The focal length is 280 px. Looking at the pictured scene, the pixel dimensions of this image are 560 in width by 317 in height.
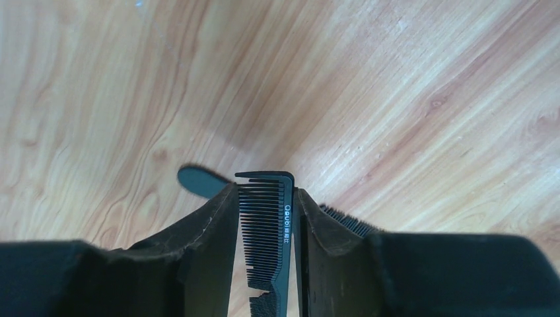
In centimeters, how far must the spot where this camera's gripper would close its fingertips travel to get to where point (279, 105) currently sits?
4.6

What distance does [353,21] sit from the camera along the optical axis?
129mm

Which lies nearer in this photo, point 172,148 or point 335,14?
point 335,14

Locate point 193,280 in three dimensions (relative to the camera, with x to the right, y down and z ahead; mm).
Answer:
(-21, 32, 72)

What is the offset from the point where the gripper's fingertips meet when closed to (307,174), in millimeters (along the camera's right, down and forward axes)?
(24, -7, 25)

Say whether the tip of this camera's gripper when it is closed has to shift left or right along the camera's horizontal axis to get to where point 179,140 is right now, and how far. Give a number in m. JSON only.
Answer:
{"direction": "left", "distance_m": 0.052}

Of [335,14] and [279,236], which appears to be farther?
[279,236]

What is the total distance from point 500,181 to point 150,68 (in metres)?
0.210

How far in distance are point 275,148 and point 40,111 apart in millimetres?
138

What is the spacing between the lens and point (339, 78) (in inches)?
5.64

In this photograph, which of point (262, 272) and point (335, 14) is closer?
point (335, 14)

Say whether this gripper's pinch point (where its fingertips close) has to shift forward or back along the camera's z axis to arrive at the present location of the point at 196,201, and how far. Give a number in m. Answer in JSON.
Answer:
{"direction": "forward", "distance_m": 0.041}

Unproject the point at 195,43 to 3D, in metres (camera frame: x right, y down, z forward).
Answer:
(-0.040, -0.055, 0.139)

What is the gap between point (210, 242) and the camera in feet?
0.293

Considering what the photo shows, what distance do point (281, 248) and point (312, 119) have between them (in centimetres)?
7.6

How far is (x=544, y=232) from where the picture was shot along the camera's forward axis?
18.7 centimetres

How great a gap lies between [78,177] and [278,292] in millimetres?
153

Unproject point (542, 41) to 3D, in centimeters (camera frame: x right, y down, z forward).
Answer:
(12.1, -5.3, 12.9)

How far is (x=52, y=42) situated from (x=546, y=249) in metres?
0.328

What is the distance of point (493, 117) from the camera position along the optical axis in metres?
0.149

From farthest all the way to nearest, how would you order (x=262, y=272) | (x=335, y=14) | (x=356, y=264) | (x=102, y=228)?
1. (x=102, y=228)
2. (x=262, y=272)
3. (x=335, y=14)
4. (x=356, y=264)

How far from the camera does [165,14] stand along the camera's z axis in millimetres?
132

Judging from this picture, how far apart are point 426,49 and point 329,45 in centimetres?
4.6

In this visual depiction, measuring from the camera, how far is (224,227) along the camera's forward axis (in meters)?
0.112

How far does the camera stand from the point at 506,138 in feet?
0.506

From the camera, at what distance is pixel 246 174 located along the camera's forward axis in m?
0.150

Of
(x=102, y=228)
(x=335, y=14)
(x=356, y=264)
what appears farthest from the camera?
(x=102, y=228)
